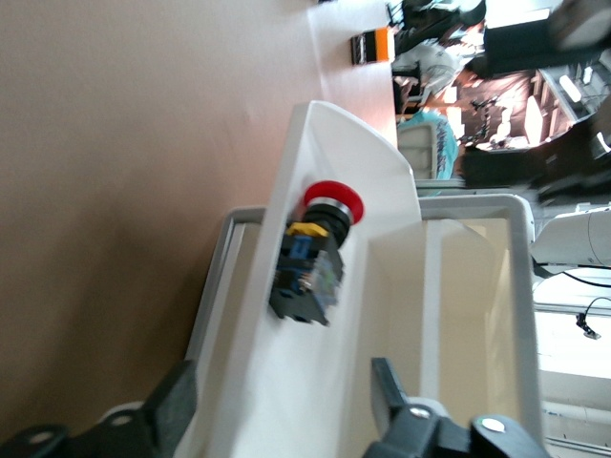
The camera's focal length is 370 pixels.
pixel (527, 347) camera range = 25.1 cm
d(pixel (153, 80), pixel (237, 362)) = 25.0 cm
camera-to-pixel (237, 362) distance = 17.3 cm
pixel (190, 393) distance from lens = 14.8 cm
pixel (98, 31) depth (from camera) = 26.1 cm
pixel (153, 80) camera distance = 30.7 cm
